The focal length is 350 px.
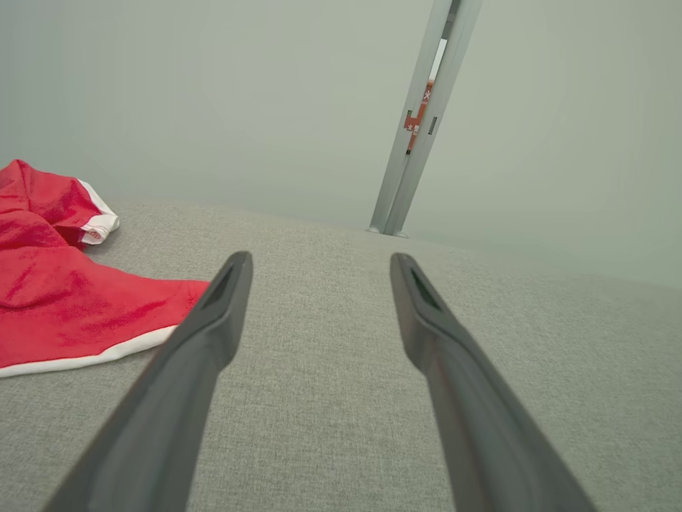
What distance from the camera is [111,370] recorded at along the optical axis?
0.214 m

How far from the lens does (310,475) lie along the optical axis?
7.68 inches

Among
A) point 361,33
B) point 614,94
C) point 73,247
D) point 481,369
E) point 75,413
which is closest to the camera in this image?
point 481,369

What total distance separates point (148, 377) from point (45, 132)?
872 mm

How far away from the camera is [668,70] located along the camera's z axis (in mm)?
678

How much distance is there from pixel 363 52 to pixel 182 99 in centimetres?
35.9

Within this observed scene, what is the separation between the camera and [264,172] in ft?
2.398

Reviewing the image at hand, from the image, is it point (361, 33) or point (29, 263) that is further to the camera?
point (361, 33)

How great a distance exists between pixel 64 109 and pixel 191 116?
260 mm

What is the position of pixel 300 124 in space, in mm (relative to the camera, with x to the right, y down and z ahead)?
(-81, -265, 686)

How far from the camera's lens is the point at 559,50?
0.652m

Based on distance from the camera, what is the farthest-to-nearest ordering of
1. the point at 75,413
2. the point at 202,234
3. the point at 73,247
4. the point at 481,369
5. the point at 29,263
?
1. the point at 202,234
2. the point at 73,247
3. the point at 29,263
4. the point at 75,413
5. the point at 481,369

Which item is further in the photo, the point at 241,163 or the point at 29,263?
the point at 241,163

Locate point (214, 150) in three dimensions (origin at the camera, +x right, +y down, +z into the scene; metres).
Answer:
(-0.264, -0.221, 0.699)

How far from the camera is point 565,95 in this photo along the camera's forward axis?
2.271 ft

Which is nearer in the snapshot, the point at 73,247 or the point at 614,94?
the point at 73,247

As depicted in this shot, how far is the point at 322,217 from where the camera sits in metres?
0.792

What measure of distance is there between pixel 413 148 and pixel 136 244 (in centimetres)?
57.5

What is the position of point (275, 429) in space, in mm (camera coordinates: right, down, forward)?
(-40, 106, 210)

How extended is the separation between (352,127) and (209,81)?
0.956 ft

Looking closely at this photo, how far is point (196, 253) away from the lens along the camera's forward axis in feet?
1.115

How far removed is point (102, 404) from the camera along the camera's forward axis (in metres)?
0.196

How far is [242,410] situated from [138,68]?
0.682 m
